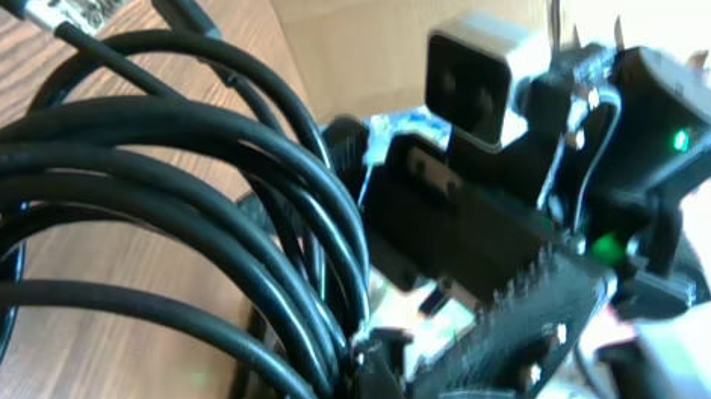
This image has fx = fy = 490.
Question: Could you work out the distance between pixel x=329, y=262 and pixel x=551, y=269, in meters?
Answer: about 0.108 m

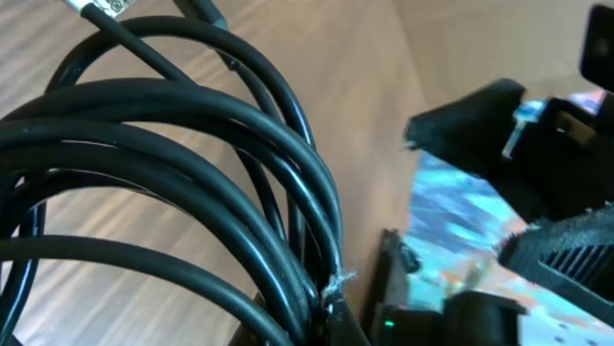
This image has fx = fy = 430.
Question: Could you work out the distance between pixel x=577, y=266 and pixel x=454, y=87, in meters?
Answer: about 0.759 m

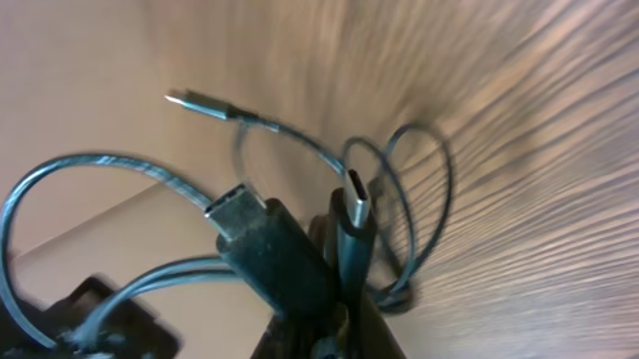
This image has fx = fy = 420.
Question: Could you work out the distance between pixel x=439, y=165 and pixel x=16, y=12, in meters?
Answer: about 0.452 m

